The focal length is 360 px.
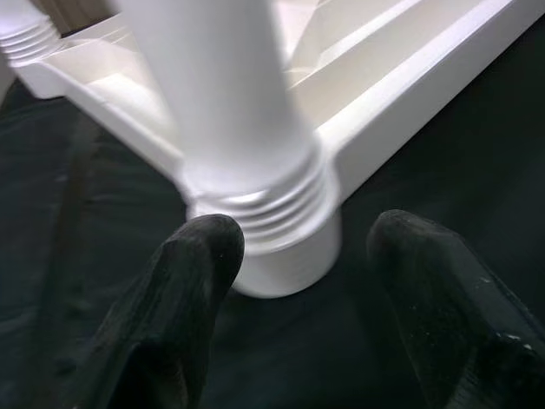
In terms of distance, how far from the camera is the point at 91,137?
279 mm

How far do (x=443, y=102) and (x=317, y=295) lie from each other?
135 mm

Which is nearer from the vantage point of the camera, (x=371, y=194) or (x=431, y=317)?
(x=431, y=317)

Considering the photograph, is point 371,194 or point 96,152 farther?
point 96,152

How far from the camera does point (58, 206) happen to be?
231mm

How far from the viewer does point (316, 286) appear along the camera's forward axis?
0.473 ft

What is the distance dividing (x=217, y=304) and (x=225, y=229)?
1.9 centimetres

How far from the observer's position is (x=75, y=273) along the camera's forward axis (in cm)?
18.4

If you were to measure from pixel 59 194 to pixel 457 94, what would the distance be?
265 mm

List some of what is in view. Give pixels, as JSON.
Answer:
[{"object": "leg", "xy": [227, 109]}]

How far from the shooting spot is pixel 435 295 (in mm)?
67

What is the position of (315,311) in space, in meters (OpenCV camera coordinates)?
(0.017, 0.042, 0.137)

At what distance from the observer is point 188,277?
0.066 metres

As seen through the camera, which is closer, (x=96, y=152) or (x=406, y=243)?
(x=406, y=243)

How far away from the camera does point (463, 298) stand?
0.198 feet

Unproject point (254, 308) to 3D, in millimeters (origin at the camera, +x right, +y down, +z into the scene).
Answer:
(-7, 42, 144)

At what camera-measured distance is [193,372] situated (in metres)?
0.067
